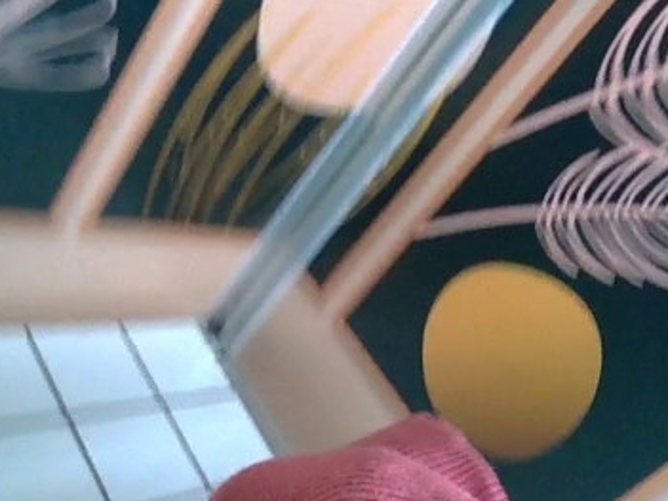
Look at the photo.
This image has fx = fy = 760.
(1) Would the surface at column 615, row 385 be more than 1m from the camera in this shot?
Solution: no
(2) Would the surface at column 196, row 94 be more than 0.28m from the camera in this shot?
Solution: yes
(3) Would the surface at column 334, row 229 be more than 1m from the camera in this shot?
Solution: no
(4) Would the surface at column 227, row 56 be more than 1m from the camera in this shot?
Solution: no
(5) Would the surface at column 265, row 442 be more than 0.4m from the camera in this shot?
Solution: yes
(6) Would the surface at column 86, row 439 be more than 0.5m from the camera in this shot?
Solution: yes
